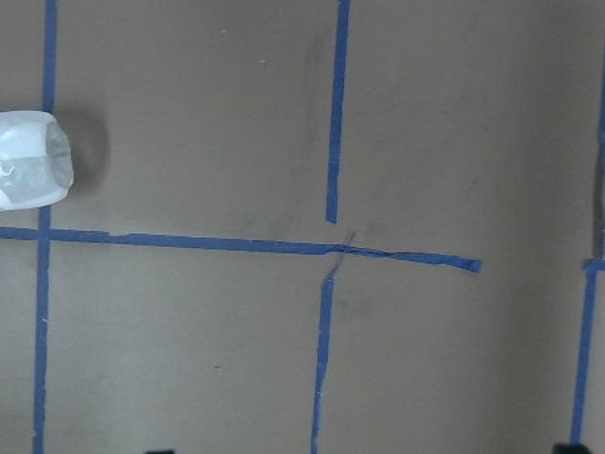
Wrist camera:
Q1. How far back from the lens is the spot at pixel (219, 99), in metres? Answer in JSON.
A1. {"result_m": 0.52}

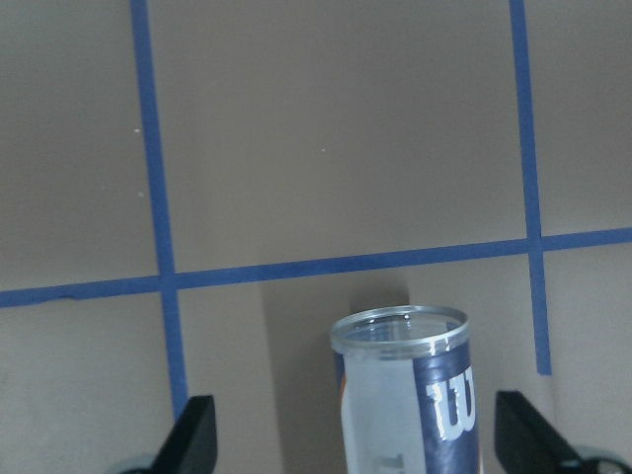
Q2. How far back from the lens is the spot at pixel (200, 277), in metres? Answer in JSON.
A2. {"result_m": 0.28}

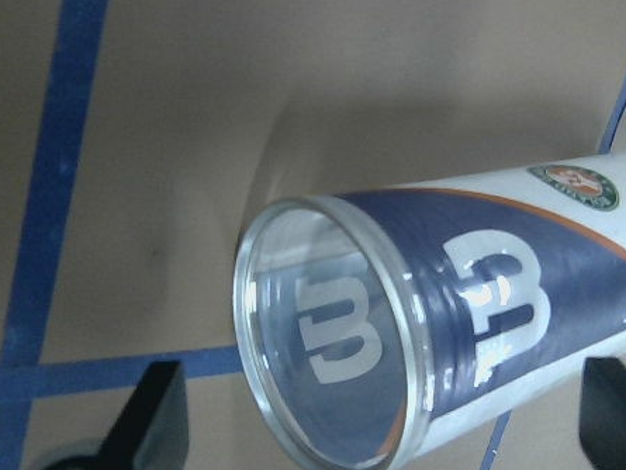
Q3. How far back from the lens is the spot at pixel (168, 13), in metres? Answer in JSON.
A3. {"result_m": 0.16}

